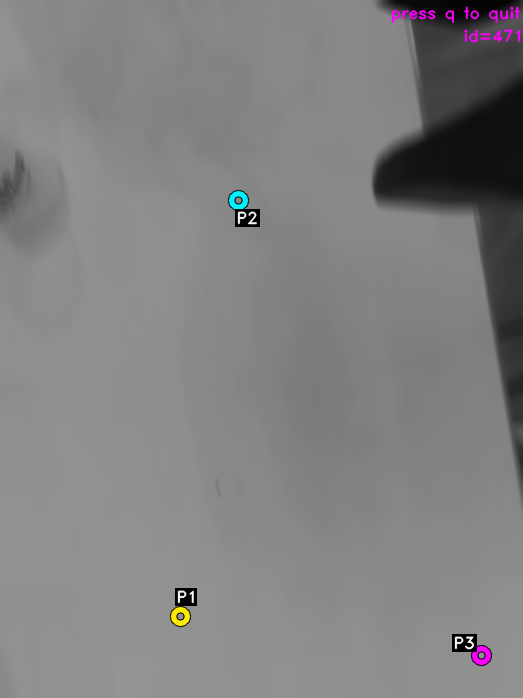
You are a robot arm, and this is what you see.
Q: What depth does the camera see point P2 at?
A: 53.7 cm
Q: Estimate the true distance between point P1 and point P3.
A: 24.9 cm
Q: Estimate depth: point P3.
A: 46.3 cm
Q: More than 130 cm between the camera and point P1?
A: Nope
